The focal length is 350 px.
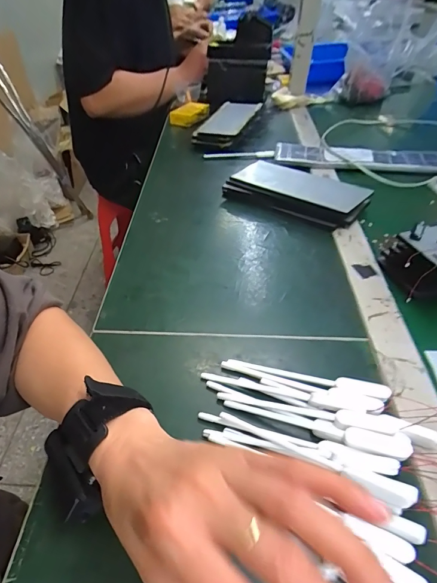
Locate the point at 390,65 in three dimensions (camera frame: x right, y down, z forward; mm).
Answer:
(388, -498, 1049)

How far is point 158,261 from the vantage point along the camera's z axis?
1.575 feet

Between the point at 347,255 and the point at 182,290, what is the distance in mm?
225

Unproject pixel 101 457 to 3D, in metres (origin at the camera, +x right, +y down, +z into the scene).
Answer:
(-0.074, 0.105, 0.189)

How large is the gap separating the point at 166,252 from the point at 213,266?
0.072 meters

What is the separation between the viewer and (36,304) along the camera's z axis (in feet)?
1.036

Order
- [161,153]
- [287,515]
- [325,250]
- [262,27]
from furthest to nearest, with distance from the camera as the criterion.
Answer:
1. [262,27]
2. [161,153]
3. [325,250]
4. [287,515]

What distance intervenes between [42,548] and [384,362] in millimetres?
343

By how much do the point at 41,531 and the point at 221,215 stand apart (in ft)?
1.616

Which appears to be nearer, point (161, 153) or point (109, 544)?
point (109, 544)

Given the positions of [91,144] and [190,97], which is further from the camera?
[91,144]

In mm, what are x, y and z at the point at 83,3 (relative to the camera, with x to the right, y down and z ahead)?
(-374, -716, 1079)

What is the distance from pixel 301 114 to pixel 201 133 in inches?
11.00

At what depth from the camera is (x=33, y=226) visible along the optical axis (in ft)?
5.756

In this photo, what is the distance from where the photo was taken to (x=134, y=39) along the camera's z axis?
1.020 metres

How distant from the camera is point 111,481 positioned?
0.169 meters

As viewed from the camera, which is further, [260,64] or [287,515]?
[260,64]

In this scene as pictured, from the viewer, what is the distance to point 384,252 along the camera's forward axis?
0.488m

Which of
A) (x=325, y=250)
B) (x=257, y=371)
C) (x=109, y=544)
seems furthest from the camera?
(x=325, y=250)

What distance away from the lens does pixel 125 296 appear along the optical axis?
1.400 ft

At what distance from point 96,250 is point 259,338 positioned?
146.9 cm

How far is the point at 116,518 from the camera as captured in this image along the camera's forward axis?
0.152 meters

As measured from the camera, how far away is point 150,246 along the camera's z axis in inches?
19.97
